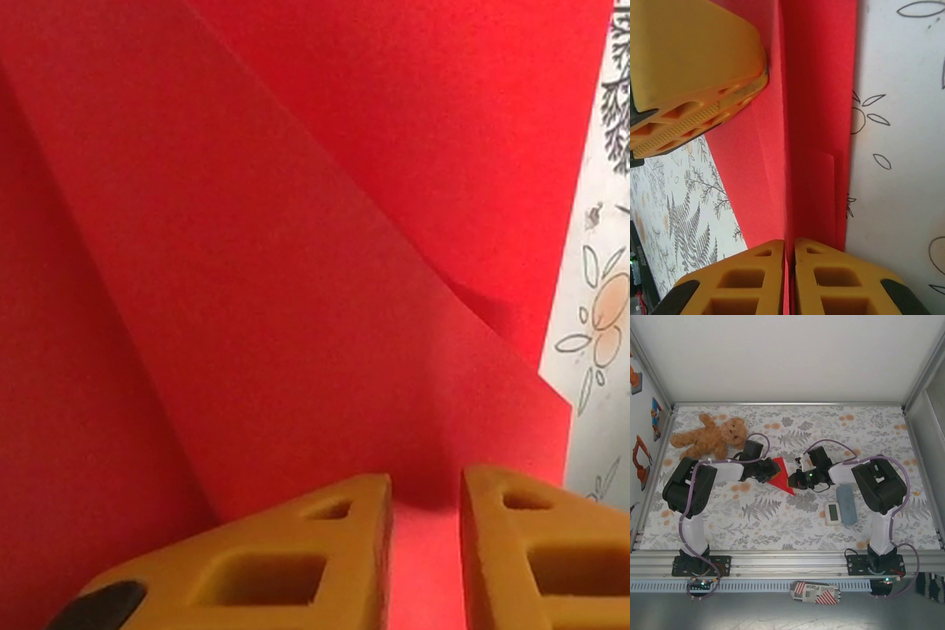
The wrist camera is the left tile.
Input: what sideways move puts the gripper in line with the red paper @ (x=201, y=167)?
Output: 2.2cm to the left.
